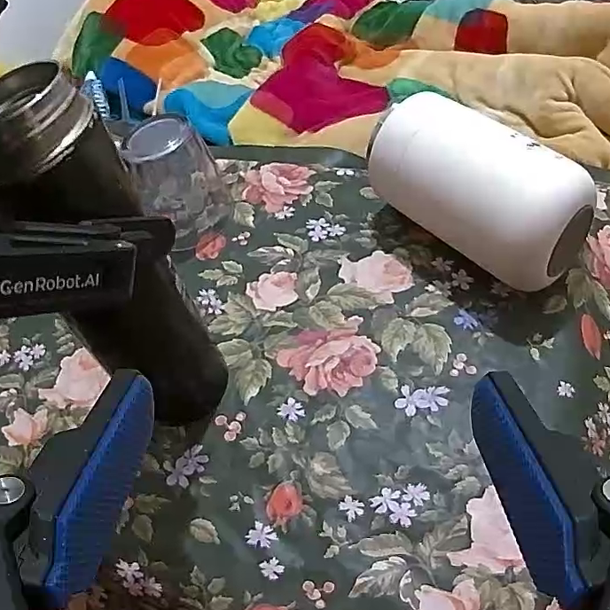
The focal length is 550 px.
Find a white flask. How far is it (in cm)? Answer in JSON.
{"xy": [483, 197], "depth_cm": 29.1}
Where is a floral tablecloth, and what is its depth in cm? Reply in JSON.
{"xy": [369, 365], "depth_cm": 30.9}
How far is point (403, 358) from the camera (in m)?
0.308
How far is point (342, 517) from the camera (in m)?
0.250
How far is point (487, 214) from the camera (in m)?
0.291
